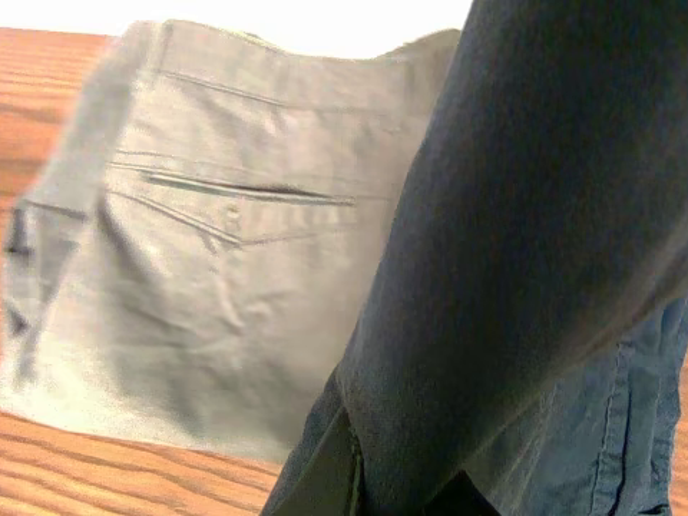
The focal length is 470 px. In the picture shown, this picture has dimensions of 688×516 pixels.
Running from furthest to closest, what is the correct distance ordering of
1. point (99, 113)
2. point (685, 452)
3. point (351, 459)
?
point (99, 113) > point (685, 452) > point (351, 459)

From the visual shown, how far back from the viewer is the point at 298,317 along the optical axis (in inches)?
9.94

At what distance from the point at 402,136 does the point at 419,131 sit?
1.0 cm

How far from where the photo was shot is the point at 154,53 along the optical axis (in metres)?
0.307

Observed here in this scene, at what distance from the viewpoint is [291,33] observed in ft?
1.023

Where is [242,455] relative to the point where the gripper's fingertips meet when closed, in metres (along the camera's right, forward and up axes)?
(-0.058, 0.146, -0.067)

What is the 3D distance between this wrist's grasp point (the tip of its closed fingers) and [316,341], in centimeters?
15.4

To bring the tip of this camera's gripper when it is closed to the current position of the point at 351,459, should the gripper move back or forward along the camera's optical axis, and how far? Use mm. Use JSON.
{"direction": "back", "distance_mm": 27}

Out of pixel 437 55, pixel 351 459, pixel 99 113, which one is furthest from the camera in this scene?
pixel 99 113

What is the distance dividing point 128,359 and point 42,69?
0.875 feet

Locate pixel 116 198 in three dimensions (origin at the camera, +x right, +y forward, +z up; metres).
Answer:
(-0.132, 0.282, 0.035)

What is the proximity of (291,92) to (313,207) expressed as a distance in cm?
7.8

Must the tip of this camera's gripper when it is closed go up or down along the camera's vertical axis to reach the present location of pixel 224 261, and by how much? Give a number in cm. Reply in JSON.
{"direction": "up", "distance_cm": 3.2}

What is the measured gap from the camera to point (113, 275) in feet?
0.883

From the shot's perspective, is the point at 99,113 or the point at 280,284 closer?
the point at 280,284

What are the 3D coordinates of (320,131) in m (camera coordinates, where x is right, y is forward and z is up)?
(-0.014, 0.284, 0.077)

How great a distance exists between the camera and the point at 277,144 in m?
0.285

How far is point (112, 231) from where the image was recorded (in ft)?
0.905

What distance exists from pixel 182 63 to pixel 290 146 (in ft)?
0.272

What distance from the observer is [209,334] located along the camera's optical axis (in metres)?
0.256

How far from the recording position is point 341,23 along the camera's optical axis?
29.7cm

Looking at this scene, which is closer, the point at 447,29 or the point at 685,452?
the point at 685,452

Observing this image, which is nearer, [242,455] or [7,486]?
[242,455]

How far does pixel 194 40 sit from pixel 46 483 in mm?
273

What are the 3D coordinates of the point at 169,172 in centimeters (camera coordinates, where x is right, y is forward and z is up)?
(-10.1, 28.0, 5.0)

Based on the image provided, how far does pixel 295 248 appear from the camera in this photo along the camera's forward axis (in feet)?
0.868

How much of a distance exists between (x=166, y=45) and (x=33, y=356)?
198mm
